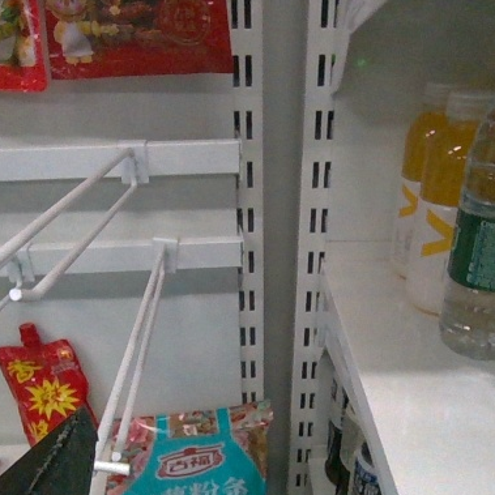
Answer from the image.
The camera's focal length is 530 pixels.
hand lateral shift for the white shelf board at 444,426 - right by 11.5 cm
left/right shift for the white label at 435,218 - right by 13.7 cm
